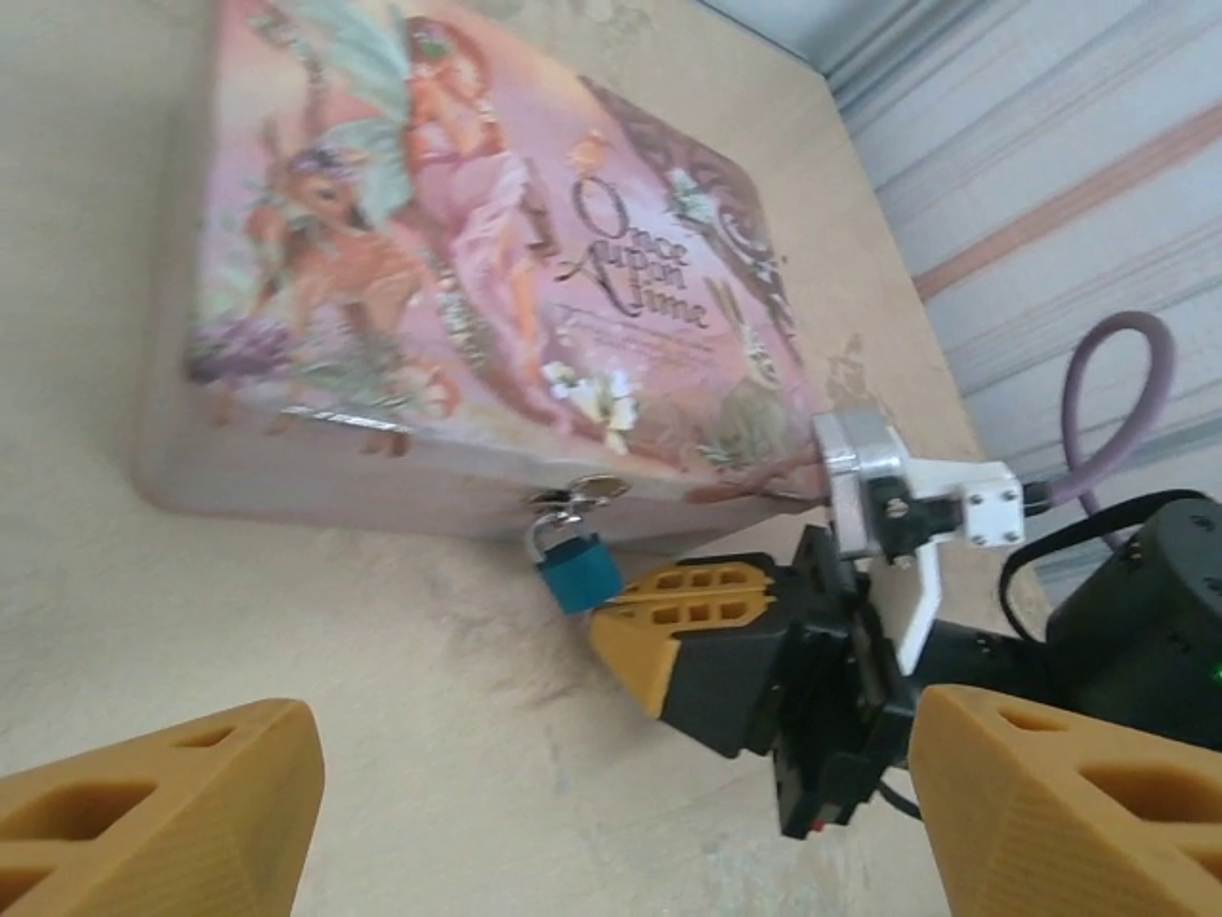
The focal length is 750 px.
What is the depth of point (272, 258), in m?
0.18
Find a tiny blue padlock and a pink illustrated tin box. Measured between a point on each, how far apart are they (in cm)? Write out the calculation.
Tiny blue padlock: pixel (583, 577), depth: about 26.1 cm
Pink illustrated tin box: pixel (461, 287), depth: about 22.2 cm
Gap across the image: about 10.0 cm
Depth gap = 26.1 - 22.2 = 3.9 cm
Straight-line distance = sqrt(gap across the image^2 + depth gap^2) = sqrt(10.0^2 + 3.9^2) = 10.7 cm
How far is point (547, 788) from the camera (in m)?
0.27
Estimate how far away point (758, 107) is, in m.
0.62
